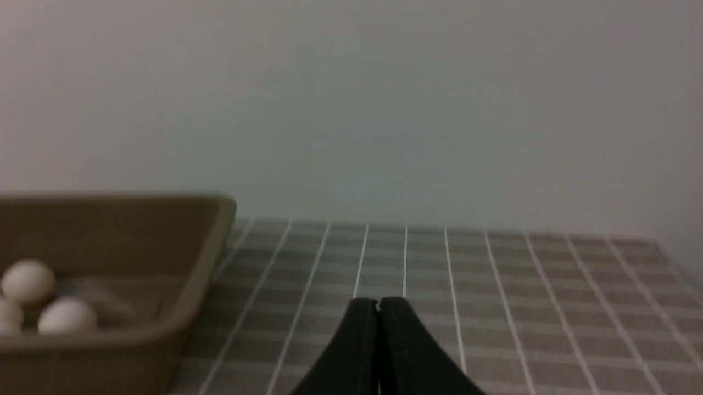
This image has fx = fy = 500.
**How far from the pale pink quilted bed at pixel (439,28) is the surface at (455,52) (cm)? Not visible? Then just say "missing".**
missing

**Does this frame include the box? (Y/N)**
Y

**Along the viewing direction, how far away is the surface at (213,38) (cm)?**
53.4

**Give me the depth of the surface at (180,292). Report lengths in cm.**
49.7

